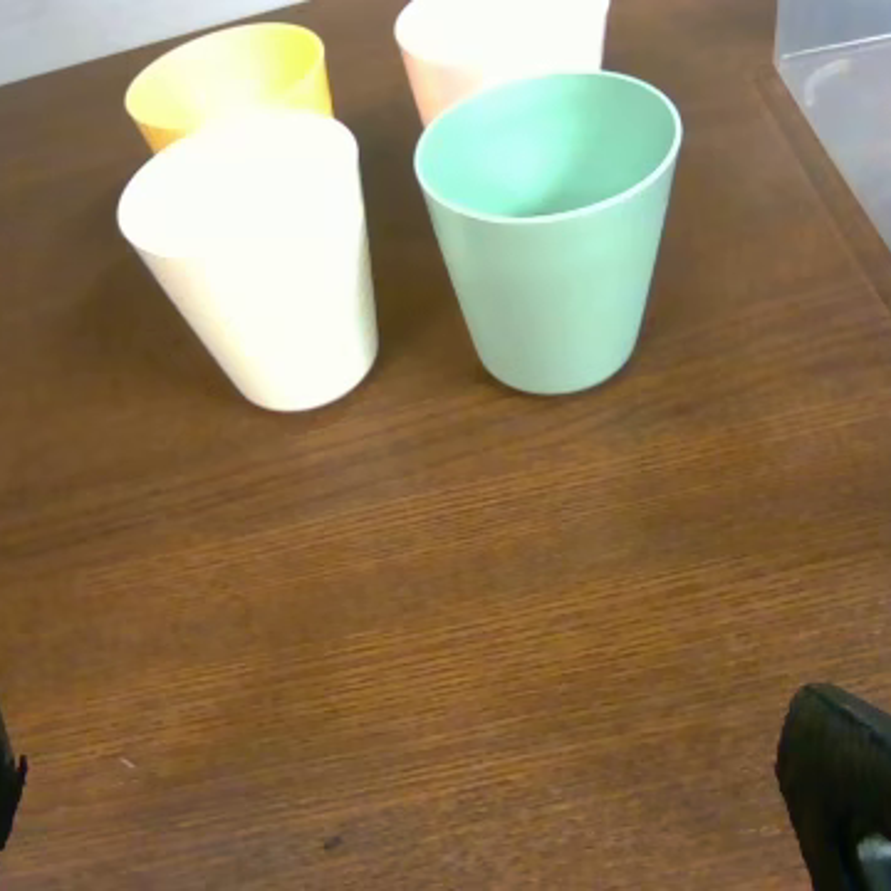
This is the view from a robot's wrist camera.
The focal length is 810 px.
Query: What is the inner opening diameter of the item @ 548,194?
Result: around 7.1cm
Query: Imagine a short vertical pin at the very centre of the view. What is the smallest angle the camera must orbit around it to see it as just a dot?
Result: around 40°
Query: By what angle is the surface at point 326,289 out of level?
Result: around 82°
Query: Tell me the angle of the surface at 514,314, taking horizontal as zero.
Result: around 80°
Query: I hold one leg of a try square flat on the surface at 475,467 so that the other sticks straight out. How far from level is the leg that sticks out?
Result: around 90°
